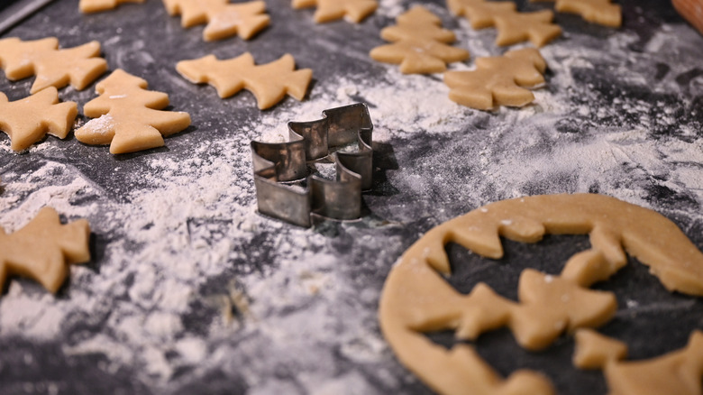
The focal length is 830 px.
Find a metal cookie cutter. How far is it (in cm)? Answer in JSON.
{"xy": [314, 149], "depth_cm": 36.8}
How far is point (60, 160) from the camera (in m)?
0.366
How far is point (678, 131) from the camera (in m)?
0.384
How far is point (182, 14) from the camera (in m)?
0.464
